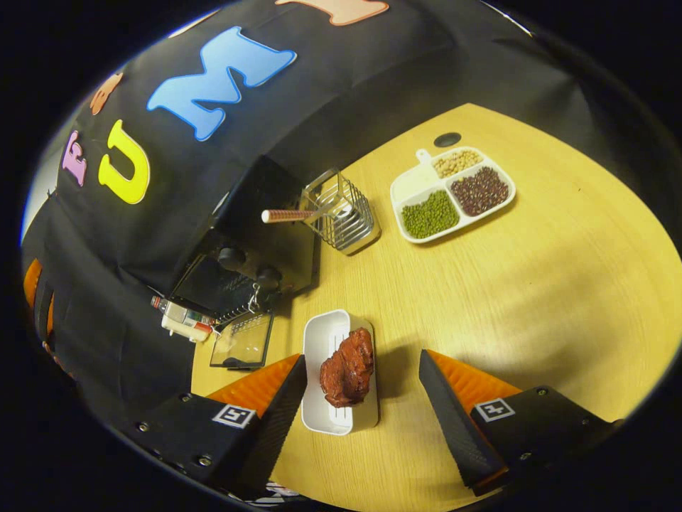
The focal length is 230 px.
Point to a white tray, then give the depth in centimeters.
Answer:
(328, 419), 19.3 centimeters

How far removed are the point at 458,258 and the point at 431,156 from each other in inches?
8.97

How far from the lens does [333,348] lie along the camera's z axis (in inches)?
10.13

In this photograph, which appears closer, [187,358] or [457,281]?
[457,281]

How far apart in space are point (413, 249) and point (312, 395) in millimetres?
227

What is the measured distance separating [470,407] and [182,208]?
2.717ft

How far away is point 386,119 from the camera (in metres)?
0.428

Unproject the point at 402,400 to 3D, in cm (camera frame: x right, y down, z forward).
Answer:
(5.7, 15.8, 17.3)

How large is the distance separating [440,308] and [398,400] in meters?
0.115

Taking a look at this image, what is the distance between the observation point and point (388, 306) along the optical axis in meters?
0.248

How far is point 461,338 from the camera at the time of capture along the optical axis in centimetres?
17.3

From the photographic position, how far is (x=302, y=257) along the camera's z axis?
0.359m

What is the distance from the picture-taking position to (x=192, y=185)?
0.550 meters

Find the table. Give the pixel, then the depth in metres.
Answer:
[540,284], 0.142 metres

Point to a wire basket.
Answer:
[340,213]

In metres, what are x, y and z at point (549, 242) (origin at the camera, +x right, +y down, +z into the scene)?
(0.200, -0.017, 0.150)

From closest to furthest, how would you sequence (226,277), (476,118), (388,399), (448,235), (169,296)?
(388,399) → (448,235) → (476,118) → (169,296) → (226,277)

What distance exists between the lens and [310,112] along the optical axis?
423mm

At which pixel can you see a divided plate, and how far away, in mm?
[452, 193], 248 mm

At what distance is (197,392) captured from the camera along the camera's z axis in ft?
1.681

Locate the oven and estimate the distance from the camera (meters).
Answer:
[256,242], 0.299 meters

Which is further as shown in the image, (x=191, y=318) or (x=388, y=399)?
(x=191, y=318)
